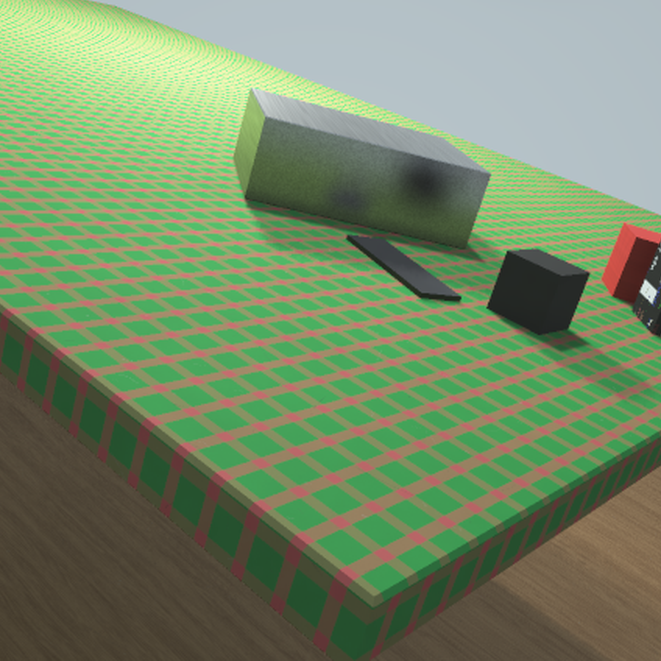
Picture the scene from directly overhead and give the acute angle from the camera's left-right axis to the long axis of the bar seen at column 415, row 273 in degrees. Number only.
63
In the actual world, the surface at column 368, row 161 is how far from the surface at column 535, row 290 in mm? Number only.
186
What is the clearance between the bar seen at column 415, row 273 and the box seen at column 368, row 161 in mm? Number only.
39
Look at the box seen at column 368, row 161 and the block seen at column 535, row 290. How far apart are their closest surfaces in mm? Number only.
115
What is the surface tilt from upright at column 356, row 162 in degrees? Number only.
0
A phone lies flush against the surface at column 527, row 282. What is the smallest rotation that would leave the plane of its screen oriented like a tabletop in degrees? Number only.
90
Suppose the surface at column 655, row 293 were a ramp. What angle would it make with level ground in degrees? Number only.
90
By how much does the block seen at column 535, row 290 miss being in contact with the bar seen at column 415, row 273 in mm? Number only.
19
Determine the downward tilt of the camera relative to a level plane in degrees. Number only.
21
